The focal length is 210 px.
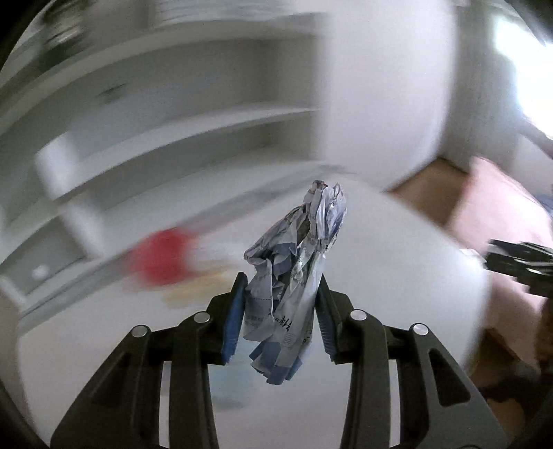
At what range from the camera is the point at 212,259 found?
10.36 inches

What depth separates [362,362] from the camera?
50 mm

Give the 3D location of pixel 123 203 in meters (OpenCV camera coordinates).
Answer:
(-0.323, -0.043, 0.358)

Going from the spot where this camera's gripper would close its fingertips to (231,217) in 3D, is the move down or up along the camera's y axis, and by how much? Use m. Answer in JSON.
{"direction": "up", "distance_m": 0.045}

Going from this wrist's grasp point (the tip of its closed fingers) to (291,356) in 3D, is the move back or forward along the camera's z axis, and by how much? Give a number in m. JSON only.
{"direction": "back", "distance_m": 0.043}

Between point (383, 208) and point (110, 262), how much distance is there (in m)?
0.461

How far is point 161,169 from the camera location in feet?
1.283

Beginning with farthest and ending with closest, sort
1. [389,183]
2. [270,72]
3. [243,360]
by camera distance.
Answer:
[389,183]
[270,72]
[243,360]

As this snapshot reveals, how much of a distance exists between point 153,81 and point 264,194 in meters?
0.312

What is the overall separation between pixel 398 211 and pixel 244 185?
0.945 ft

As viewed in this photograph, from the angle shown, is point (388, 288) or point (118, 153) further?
point (118, 153)

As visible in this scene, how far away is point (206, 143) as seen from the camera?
16.84 inches

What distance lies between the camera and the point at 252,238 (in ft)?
0.961

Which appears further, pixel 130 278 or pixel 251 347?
pixel 130 278

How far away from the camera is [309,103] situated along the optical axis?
1.294ft

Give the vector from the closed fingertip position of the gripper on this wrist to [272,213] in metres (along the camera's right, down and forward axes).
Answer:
(-0.008, -0.052, 0.201)

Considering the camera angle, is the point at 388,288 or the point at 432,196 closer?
the point at 388,288

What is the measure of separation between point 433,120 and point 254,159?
207.8 centimetres

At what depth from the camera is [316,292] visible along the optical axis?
3.83 inches

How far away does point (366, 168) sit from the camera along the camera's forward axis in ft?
3.443

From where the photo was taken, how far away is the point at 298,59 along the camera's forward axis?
1.153 feet

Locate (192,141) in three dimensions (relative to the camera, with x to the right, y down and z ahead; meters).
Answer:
(-0.123, -0.120, 0.274)

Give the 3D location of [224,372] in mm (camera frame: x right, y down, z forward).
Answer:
(-50, 141, 161)

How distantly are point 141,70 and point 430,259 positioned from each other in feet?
1.910

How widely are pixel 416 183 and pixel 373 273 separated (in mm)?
1904

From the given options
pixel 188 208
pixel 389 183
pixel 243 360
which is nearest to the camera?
pixel 243 360

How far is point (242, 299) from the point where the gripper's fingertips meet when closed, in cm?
3.5
